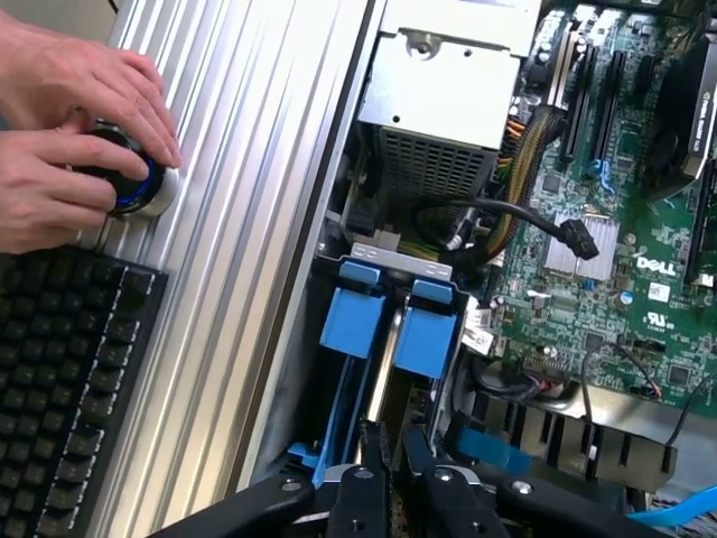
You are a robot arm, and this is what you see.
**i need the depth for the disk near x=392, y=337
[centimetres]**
Roughly 19.4 centimetres from the viewpoint.

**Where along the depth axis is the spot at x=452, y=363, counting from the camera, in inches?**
Depth: 7.4 inches.

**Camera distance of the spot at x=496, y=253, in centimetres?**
Its depth is about 25.9 centimetres.

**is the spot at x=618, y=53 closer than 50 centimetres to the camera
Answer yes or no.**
yes

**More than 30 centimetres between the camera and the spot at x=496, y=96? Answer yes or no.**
no

